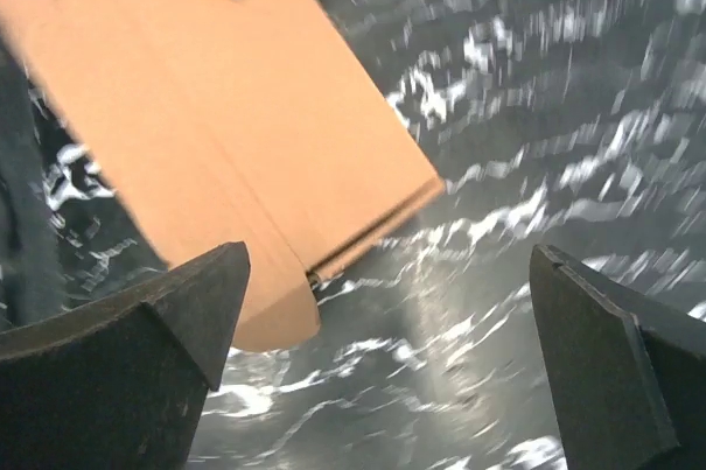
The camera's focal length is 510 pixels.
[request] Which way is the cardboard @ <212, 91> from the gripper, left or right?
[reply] Easy: left.
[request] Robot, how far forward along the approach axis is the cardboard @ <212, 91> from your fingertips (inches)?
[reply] 4.6 inches more.
